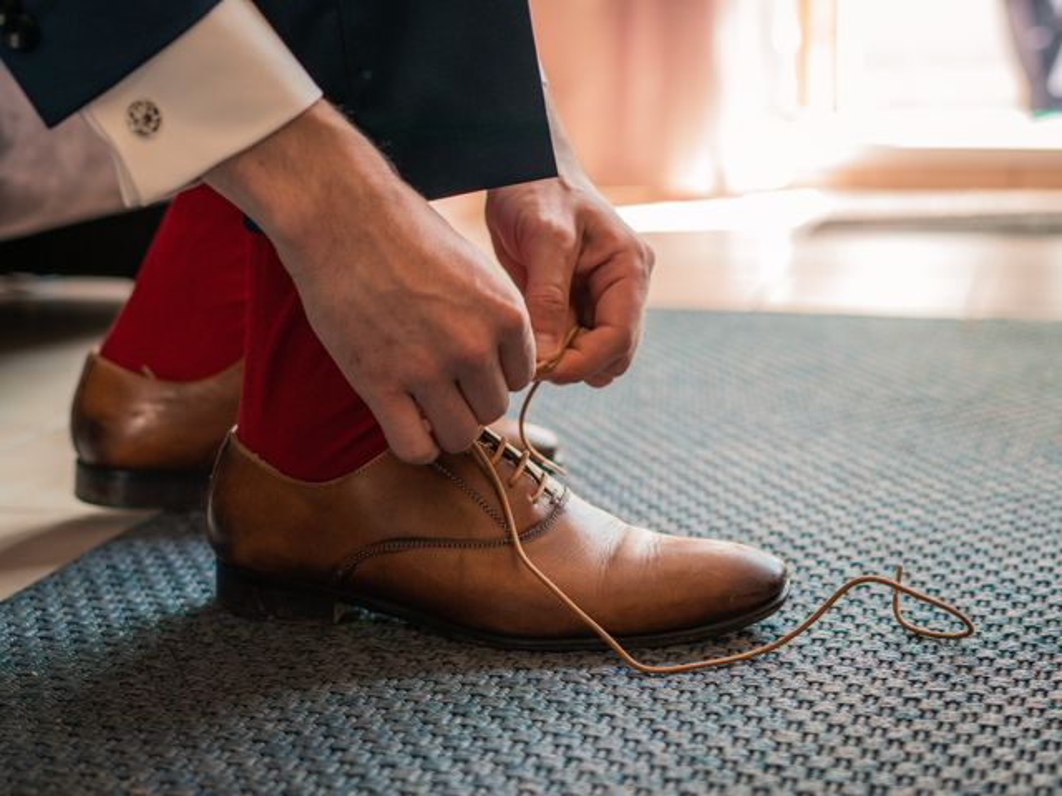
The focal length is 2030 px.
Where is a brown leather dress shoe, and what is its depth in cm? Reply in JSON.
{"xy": [468, 556], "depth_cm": 102.1}
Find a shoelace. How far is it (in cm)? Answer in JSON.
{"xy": [601, 630], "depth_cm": 99.8}
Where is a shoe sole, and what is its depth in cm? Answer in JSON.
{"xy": [336, 602], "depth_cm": 105.6}
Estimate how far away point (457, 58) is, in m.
0.969
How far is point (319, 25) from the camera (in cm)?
95.4
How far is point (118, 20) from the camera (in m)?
0.851
